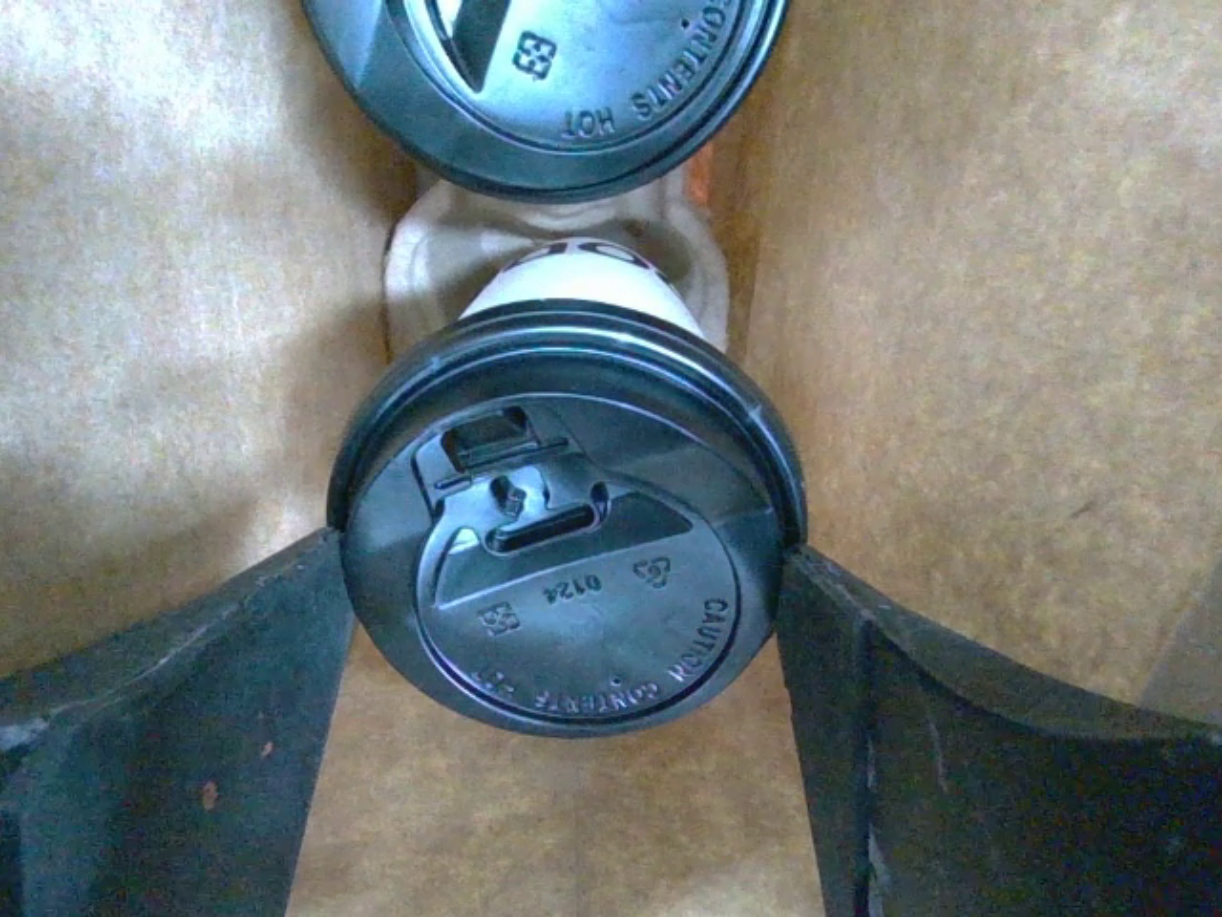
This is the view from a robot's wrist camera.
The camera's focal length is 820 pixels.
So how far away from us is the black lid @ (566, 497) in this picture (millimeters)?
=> Approximately 131 millimeters
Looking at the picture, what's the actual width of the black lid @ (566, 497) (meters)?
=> Approximately 0.076 meters
